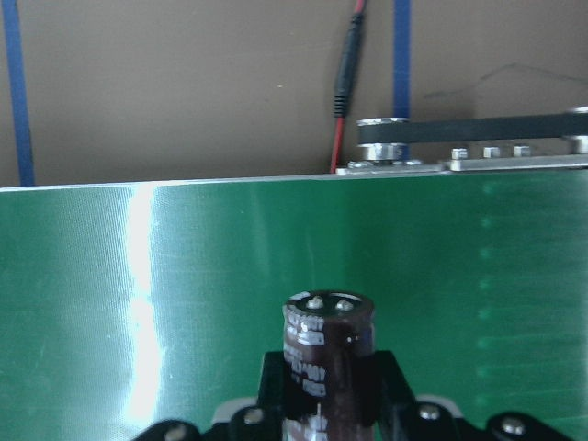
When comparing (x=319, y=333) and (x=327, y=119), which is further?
(x=327, y=119)

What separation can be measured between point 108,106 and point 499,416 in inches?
10.53

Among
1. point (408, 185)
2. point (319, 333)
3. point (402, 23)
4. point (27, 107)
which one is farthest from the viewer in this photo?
point (27, 107)

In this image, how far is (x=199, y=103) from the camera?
10.54 inches

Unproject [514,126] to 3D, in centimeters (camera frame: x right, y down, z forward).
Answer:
(10.5, -4.5, 20.7)

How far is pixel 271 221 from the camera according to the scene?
209mm

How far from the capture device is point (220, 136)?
0.27m

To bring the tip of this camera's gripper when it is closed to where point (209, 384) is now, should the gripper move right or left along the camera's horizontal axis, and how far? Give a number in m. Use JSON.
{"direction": "left", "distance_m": 0.058}

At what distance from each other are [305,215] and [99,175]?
0.15 meters

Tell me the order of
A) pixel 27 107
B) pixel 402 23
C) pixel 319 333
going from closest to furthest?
pixel 319 333 → pixel 402 23 → pixel 27 107

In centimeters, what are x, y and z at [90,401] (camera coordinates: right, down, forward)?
(-11.3, 9.9, 22.9)

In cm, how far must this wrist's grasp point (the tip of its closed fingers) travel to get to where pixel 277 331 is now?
6.2

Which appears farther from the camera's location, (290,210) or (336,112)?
(336,112)

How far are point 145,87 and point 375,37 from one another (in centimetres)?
14.6

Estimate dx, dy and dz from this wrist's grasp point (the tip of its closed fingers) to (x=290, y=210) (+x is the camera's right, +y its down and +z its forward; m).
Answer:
(-0.015, -0.063, 0.048)

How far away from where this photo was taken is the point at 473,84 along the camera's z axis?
0.26 metres

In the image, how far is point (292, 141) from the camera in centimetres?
26.7

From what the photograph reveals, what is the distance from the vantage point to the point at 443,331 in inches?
8.31

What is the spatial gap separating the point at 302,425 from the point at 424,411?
0.122ft

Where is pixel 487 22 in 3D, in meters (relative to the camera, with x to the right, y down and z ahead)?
(0.111, -0.116, 0.251)

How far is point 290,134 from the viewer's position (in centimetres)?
26.6

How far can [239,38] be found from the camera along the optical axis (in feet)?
0.85

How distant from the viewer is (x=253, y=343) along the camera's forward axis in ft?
0.72

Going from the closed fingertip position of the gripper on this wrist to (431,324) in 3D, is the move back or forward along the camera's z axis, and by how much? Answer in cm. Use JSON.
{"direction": "forward", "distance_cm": 5.1}

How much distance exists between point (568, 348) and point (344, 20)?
0.709 ft

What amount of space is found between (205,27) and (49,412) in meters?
0.24

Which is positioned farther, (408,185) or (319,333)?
(408,185)
